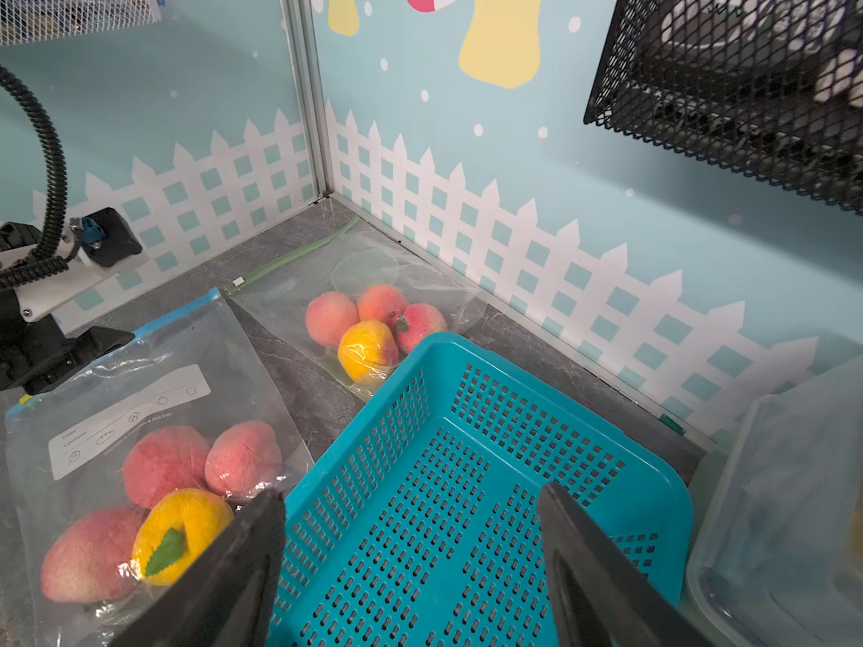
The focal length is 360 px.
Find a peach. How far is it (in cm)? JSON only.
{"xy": [166, 459], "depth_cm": 35.8}
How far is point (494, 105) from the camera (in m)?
0.453
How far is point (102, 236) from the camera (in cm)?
28.9
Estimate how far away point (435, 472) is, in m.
0.406
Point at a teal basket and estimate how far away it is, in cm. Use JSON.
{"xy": [414, 549], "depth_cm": 35.9}
